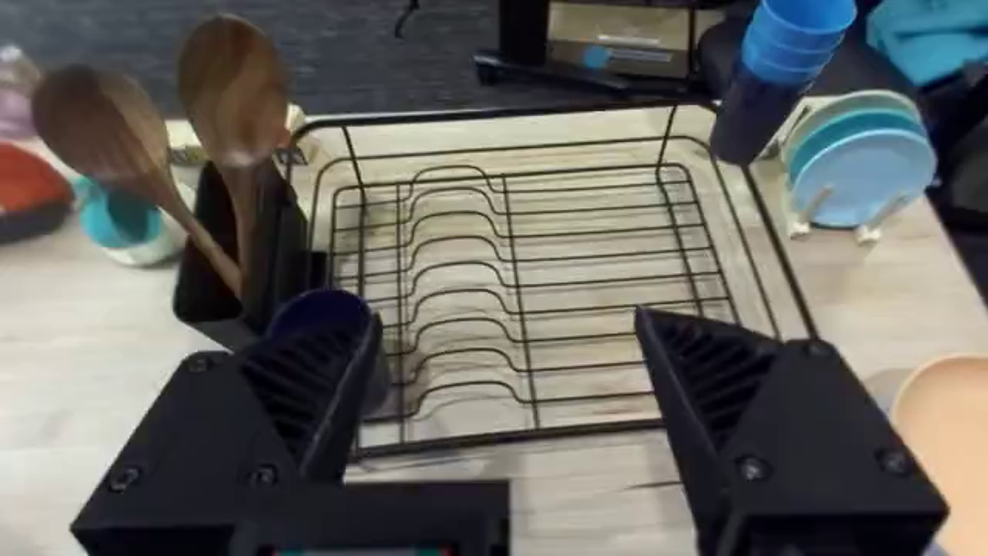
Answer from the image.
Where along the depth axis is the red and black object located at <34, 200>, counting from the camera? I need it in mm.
551
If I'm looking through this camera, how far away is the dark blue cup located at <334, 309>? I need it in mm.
415
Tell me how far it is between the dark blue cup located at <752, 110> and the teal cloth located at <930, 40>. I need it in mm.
1469
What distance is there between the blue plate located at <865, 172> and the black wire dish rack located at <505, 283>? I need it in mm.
348
